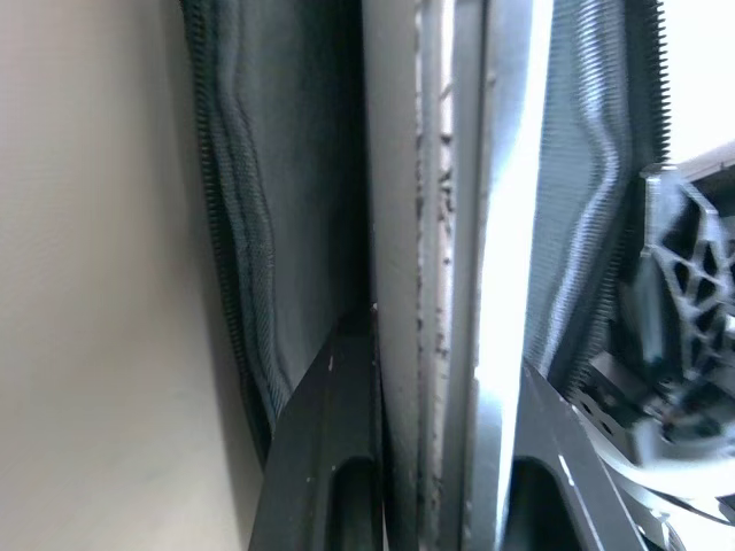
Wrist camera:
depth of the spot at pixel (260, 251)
That's 8.3 centimetres.

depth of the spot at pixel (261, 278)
That's 8.5 centimetres.

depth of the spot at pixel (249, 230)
That's 8.1 centimetres.

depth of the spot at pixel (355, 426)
That's 6.2 centimetres.

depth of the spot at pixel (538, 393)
That's 6.9 centimetres.

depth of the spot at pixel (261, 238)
That's 8.2 centimetres.

